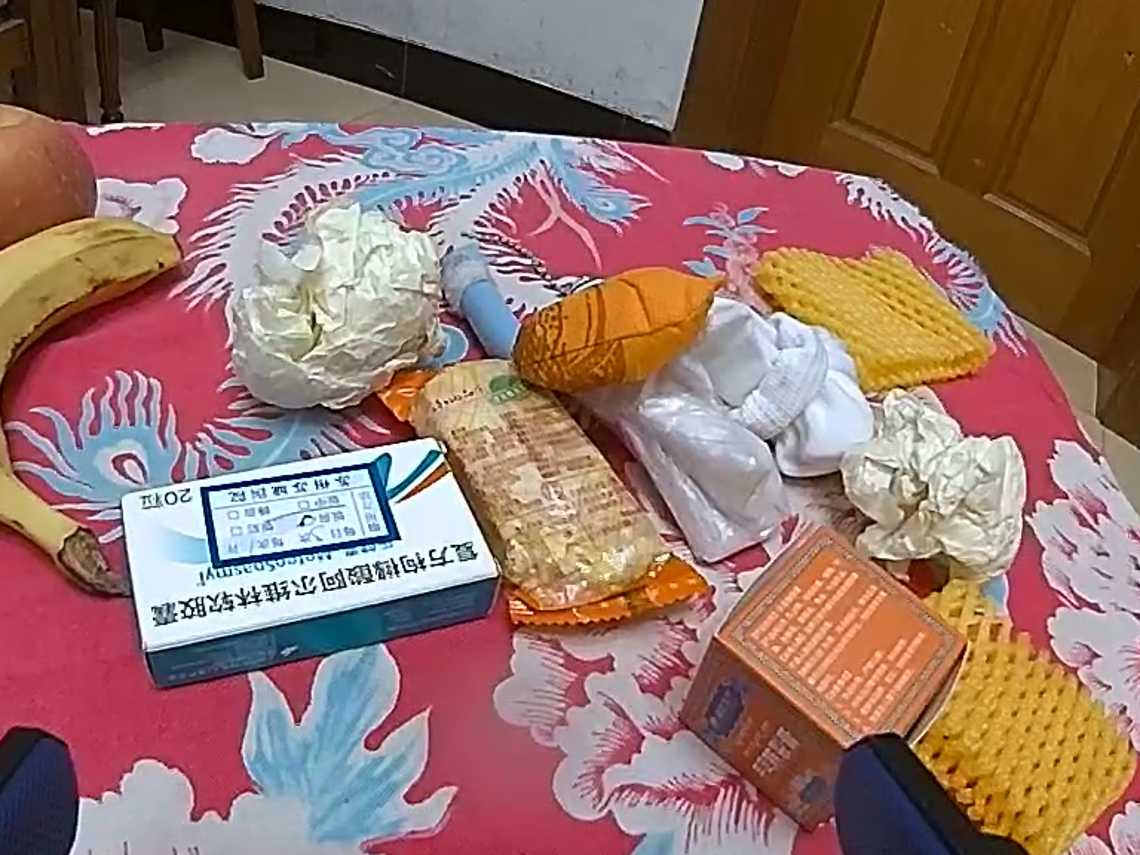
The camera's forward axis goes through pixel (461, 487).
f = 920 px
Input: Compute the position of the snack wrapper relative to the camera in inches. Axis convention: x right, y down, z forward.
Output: (1.0, 0.1, 9.6)
